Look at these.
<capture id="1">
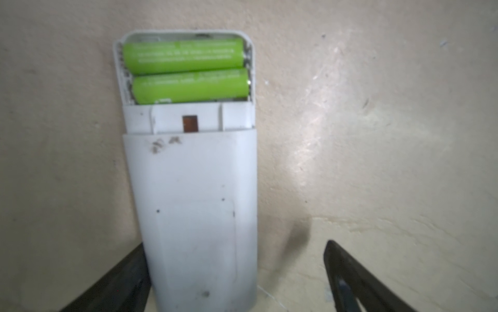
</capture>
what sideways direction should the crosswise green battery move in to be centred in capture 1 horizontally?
right
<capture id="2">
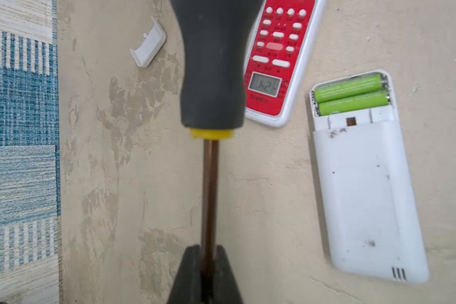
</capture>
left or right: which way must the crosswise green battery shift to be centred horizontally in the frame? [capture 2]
left
